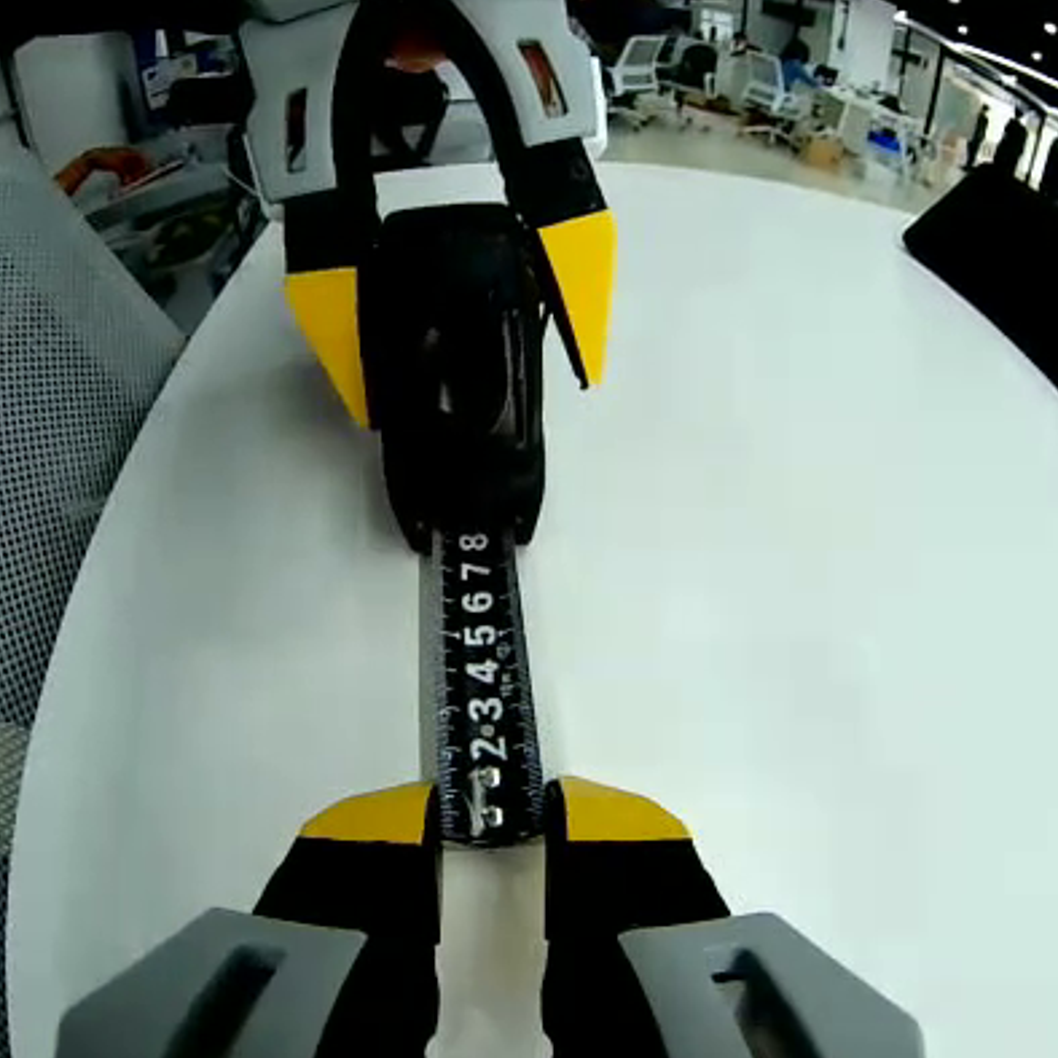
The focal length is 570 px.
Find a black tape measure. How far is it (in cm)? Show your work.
Position in the image: (484, 712)
Endpoints: (436, 692), (530, 684)
Apparent span = √((530 − 436)² + (692 − 684)²) = 94 px
Actual span ≈ 2.3 cm
Depth = focal length × actual span ÷ apparent span = 570 × 2.3 ÷ 94 = 13.9 cm
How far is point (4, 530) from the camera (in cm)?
16.4
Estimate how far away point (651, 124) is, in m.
3.148
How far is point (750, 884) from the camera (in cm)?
10.8
